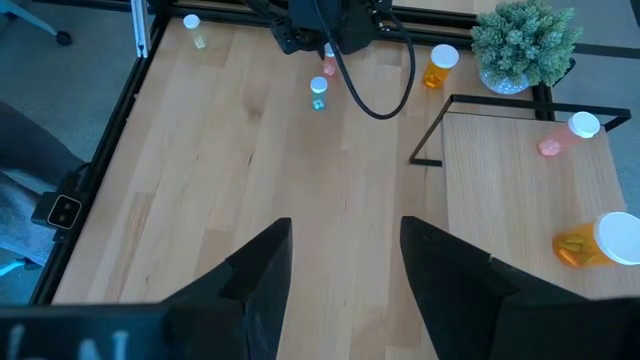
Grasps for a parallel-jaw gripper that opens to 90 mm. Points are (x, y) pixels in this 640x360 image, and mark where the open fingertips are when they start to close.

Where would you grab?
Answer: [[548, 121], [584, 154]]

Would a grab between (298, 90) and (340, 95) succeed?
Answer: Yes

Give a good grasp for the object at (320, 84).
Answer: [[303, 93], [334, 94]]

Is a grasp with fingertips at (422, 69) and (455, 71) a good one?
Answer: Yes

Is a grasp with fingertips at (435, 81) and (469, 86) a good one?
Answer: No

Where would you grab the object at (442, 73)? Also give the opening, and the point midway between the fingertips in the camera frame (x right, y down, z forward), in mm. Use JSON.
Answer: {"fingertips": [[421, 60], [456, 74]], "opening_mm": 64, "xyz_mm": [211, -191, 555]}

